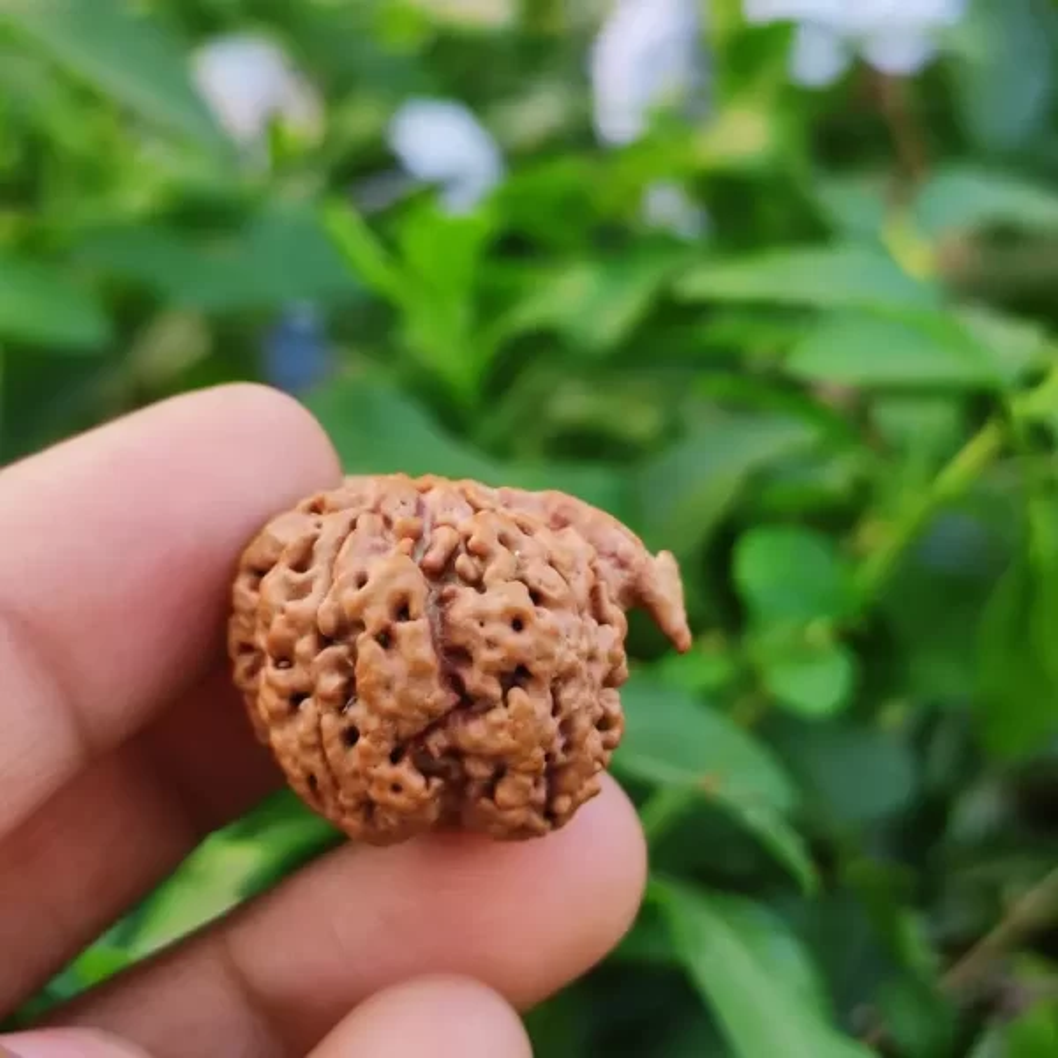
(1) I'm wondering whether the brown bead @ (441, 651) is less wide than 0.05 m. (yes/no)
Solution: yes
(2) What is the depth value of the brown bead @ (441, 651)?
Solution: It's roughly 13.0 cm from the lens.
